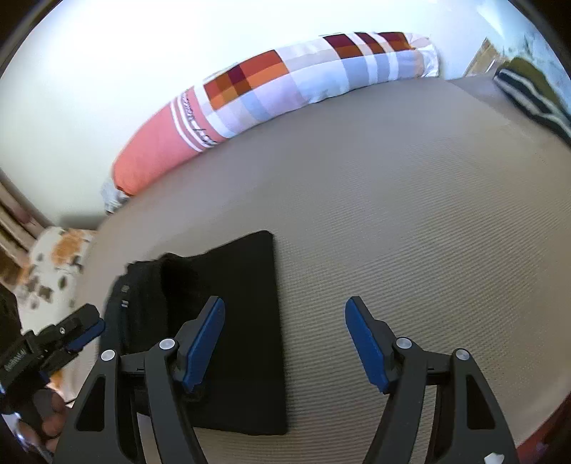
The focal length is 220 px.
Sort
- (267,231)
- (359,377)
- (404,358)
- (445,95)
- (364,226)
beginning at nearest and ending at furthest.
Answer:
1. (404,358)
2. (359,377)
3. (364,226)
4. (267,231)
5. (445,95)

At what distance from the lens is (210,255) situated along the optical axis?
0.247 metres

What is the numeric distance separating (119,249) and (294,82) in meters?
0.529

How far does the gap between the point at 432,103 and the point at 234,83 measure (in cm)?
38.3

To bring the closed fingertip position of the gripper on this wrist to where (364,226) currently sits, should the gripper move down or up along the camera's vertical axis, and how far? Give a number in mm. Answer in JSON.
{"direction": "up", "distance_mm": 52}

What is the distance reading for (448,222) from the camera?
0.173 meters

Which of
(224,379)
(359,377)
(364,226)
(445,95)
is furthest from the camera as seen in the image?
(445,95)

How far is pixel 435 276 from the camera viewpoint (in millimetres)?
154

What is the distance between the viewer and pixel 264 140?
0.381 meters

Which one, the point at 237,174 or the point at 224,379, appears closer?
the point at 224,379

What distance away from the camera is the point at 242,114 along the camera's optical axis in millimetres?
390

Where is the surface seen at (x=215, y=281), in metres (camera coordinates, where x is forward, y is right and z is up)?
(0.230, -0.075, -0.043)

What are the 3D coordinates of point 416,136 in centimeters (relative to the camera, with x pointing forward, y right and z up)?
(25.0, 19.2, 15.4)

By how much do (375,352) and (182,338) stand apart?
0.083 m

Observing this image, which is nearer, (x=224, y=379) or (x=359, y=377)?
(x=359, y=377)

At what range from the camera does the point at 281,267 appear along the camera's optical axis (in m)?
0.222

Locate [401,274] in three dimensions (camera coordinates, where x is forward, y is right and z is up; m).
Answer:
(0.169, 0.101, -0.028)

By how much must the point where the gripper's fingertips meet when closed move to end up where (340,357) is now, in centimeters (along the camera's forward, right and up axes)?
(2.4, 4.4, -5.5)

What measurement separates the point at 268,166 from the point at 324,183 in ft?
0.354

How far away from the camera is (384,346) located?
0.072 m

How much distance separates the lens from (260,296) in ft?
0.682

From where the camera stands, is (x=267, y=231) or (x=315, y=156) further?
(x=315, y=156)

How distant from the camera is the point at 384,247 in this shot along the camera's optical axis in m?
0.189

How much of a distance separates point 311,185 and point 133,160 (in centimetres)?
49.5

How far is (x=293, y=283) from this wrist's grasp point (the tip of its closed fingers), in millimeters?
78

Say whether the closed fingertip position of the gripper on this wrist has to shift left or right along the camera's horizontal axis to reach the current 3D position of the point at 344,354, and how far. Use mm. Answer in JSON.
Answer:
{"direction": "right", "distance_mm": 46}

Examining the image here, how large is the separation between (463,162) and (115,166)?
0.794 m
